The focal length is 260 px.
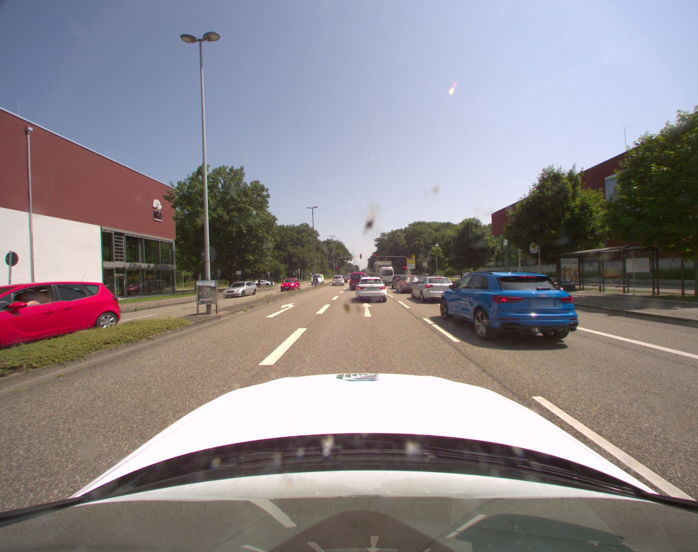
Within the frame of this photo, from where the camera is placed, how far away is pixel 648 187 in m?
12.2

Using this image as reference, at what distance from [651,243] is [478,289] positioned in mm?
11533

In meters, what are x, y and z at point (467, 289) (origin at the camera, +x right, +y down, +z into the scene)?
(3.06, 0.40, 7.05)

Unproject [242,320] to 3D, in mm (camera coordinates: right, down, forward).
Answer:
(-3796, 1540, 8919)

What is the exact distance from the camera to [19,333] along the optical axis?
18.7ft

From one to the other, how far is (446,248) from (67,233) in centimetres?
4213

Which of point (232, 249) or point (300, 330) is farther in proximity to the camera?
point (232, 249)

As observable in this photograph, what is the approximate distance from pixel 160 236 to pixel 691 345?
42.5m

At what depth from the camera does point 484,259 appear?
32324mm

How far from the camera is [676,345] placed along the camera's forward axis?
537 cm

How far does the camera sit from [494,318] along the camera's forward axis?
5.67 m

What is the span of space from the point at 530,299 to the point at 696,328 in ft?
19.2

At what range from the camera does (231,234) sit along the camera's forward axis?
31.3 metres

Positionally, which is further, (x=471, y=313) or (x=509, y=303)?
(x=471, y=313)

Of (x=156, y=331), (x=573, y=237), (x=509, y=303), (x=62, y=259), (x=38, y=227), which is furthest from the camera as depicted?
(x=62, y=259)

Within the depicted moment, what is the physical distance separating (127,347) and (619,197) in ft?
68.5

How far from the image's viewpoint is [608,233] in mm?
12978

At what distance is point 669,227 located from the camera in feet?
35.0

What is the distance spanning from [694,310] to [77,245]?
38957 millimetres

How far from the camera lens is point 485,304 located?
5.93 m

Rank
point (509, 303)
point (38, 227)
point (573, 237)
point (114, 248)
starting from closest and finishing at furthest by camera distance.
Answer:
point (509, 303)
point (573, 237)
point (38, 227)
point (114, 248)

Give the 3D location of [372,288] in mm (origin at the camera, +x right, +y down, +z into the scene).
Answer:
(1027, 777, 14252)

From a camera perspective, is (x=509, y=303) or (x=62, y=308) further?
(x=62, y=308)
